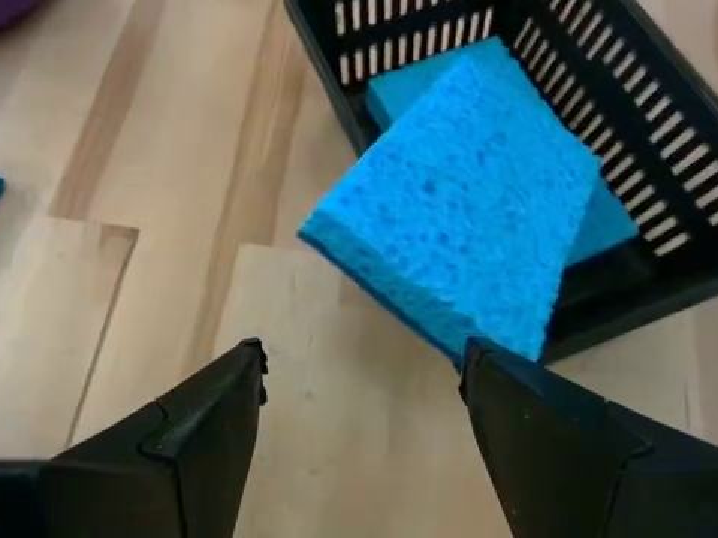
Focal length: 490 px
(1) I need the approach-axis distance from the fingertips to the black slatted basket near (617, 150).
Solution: around 0.096 m
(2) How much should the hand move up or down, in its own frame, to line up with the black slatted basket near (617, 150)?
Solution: up by 0.037 m
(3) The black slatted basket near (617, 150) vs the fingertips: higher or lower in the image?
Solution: higher
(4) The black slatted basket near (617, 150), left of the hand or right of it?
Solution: right
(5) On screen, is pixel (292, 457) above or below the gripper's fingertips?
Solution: below
